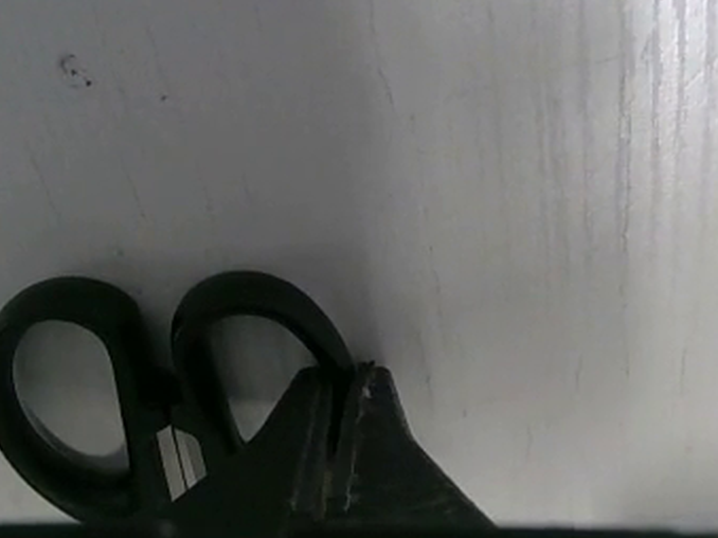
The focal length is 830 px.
The spot at pixel [100, 214] has a depth from the camera of 0.13 m.
Relative to the camera, the spot at pixel [70, 386] sits at a depth of 0.15 m.
In camera coordinates, the spot at pixel [611, 189] has a depth of 0.13 m.
The depth at the spot at pixel [132, 450] is 0.15 m.
The image puts the spot at pixel [223, 267] at a depth of 0.13 m.
The straight-line distance between the spot at pixel [70, 386] and the spot at pixel [223, 267] is 0.04 m.
